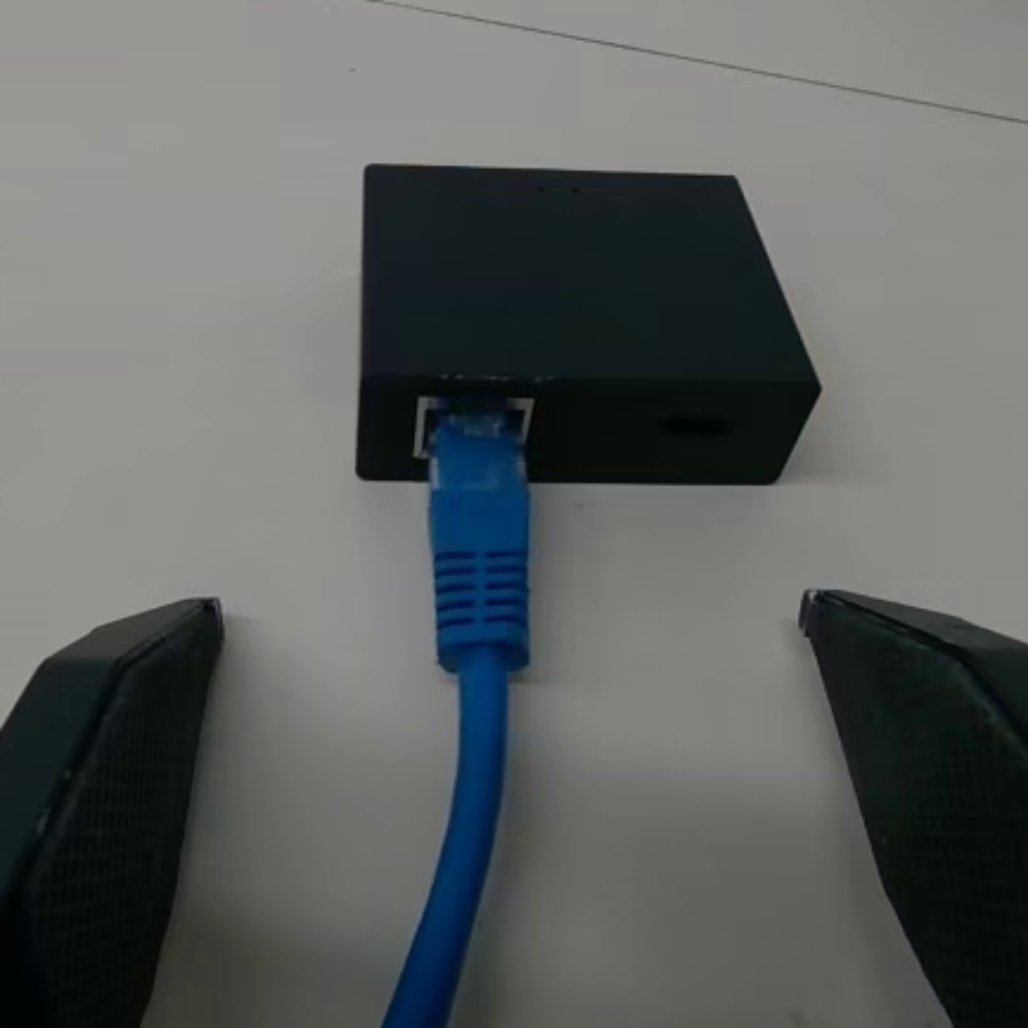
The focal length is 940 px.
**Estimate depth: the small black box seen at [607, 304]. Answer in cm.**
11.1 cm.

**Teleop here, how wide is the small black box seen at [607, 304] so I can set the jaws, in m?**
0.051 m.

